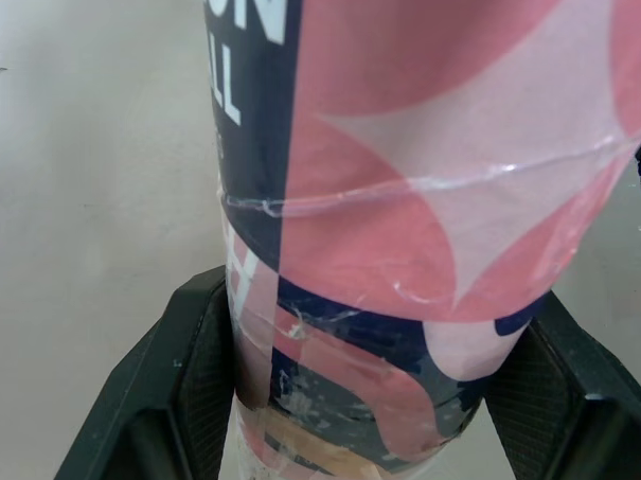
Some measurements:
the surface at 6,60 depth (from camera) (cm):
13.1
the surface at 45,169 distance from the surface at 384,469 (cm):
12.1
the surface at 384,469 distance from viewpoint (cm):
7.6
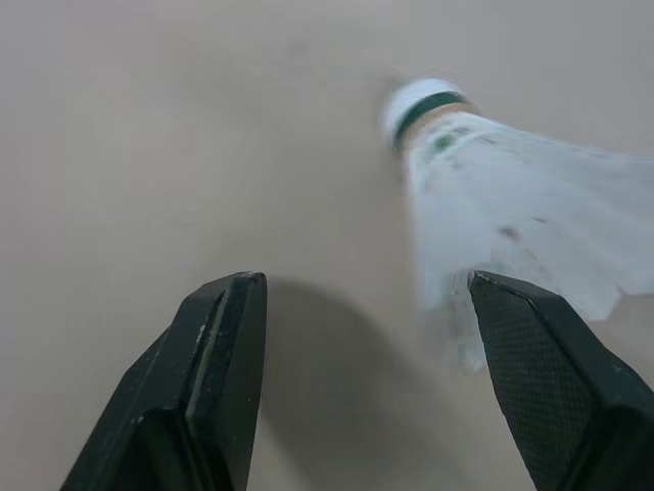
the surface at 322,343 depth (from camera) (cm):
10.0
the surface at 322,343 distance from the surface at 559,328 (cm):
5.4
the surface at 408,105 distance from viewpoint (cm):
12.3
